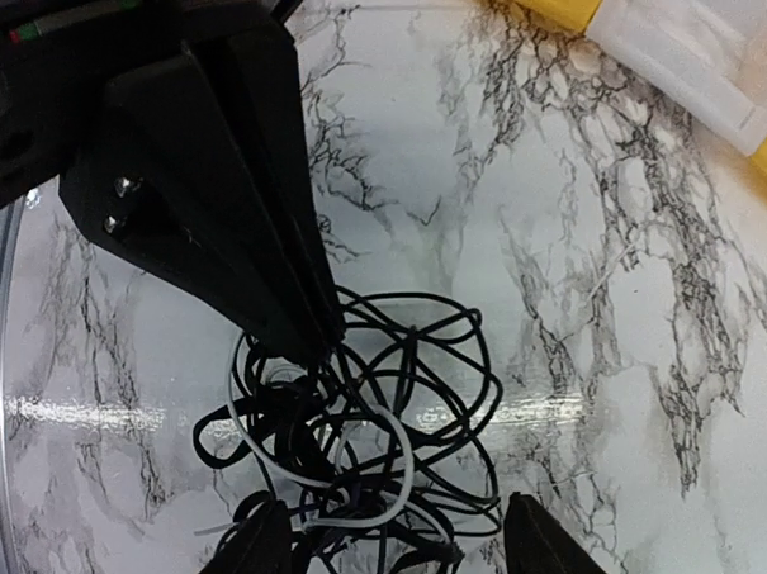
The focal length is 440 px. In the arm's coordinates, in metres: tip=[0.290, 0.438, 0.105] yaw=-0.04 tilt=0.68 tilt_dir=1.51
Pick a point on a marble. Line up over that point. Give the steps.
Marble: pixel (497, 170)
Spot straight below the gripper: (396, 467)
Error right in the picture ≈ 0.052 m
Error up in the picture ≈ 0.139 m
Picture right, in the arm's axes = (cos(yaw), sin(yaw)) = (cos(-0.04), sin(-0.04)) = (0.999, -0.040)
Picture up, in the arm's axes = (-sin(yaw), cos(yaw)) = (0.040, 0.999)
Move = error right × picture right + error up × picture up = 0.052 × (0.999, -0.040) + 0.139 × (0.040, 0.999) = (0.058, 0.137) m
Target = tip + move = (0.290, 0.438) + (0.058, 0.137) = (0.348, 0.575) m
Length of the move = √(0.058² + 0.137²) = 0.149 m
Already lined up (within 0.02 m)? 0.149 ≥ 0.02, so no
